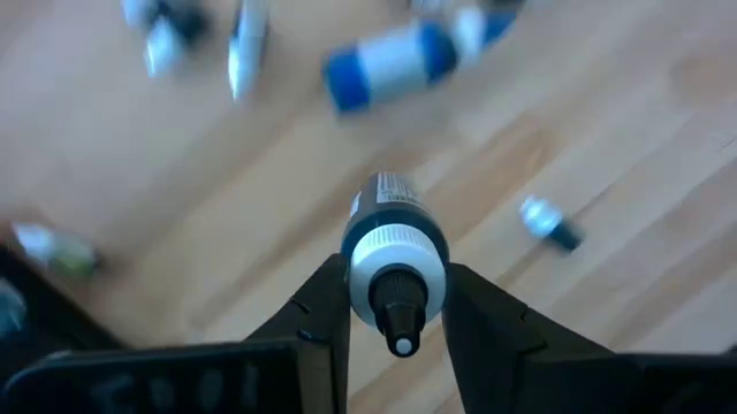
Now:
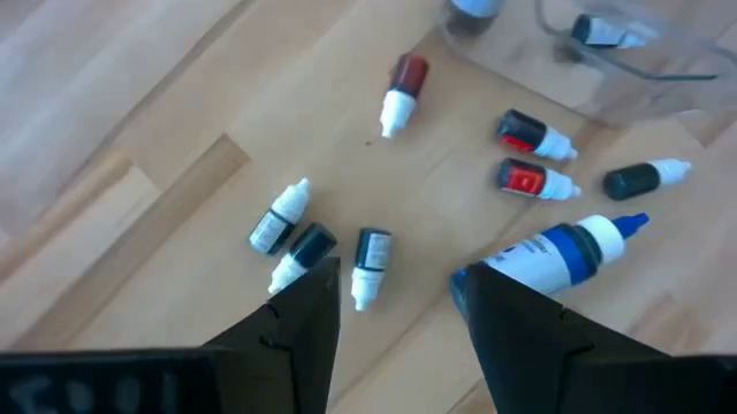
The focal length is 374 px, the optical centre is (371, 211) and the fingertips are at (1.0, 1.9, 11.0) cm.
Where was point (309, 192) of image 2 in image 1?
out of view
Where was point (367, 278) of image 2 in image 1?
[242, 59]
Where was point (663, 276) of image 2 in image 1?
[525, 92]
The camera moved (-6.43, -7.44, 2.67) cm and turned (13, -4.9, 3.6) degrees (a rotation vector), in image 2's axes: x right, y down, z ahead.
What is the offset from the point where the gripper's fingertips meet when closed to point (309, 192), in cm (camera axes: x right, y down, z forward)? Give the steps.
Same point in image 1: out of view, so can't triangulate
Depth ≈ 22.7 cm
Right of the camera = (x - centre x) · depth / focal length = (309 - 371) · 22.7 / 374 = -3.8 cm
Down from the camera = (y - centre y) · depth / focal length = (192 - 211) · 22.7 / 374 = -1.2 cm
From the fingertips = (right, down, depth) - fingertips = (-3.8, -1.2, 22.7) - (1.0, 1.9, 11.0) = (-4.8, -3.1, 11.7) cm
Is that point where the fingertips would close? no
